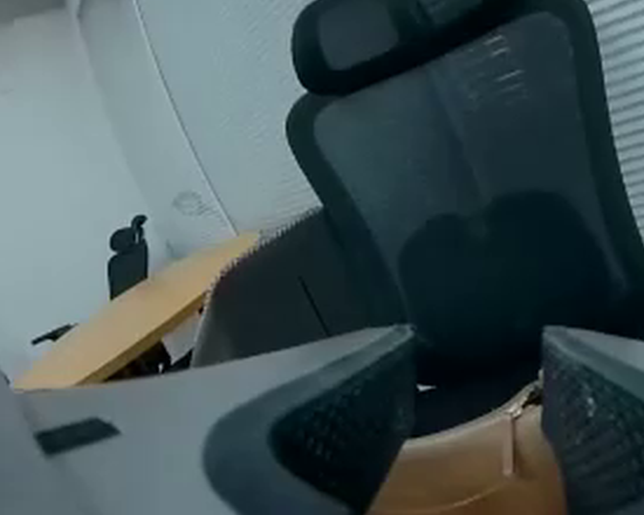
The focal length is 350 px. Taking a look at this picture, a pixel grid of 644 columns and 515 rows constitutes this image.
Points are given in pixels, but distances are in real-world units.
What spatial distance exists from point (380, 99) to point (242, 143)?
2.293ft

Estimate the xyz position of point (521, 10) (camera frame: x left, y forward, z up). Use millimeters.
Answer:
(-250, 345, 331)

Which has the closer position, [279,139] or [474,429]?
[474,429]

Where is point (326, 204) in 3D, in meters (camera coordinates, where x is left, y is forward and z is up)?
(-0.006, 0.621, 0.088)

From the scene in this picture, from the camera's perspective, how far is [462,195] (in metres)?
0.483

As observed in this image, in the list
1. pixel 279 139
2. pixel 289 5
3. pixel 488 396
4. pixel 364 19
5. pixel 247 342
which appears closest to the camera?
pixel 364 19

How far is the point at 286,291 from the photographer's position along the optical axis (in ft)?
2.182

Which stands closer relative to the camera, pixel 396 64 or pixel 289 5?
pixel 396 64

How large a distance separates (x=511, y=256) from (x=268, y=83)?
2.455 ft

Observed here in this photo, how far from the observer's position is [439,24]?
412 millimetres

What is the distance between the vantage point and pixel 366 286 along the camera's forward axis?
624mm

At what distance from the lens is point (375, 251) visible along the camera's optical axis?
596 mm

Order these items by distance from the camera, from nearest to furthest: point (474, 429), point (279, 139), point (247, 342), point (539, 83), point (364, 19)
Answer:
1. point (474, 429)
2. point (539, 83)
3. point (364, 19)
4. point (247, 342)
5. point (279, 139)

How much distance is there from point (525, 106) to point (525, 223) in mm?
169

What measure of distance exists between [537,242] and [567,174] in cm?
10.8

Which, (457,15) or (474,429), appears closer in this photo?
(474,429)

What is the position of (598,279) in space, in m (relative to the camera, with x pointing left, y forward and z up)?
(-0.374, 0.407, -0.056)

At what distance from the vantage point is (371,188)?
57.2cm

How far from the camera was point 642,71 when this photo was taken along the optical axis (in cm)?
29.8

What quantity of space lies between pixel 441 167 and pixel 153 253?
216.9cm

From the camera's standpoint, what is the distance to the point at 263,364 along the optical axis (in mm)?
97

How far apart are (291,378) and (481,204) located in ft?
1.489

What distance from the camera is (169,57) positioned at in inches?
48.13
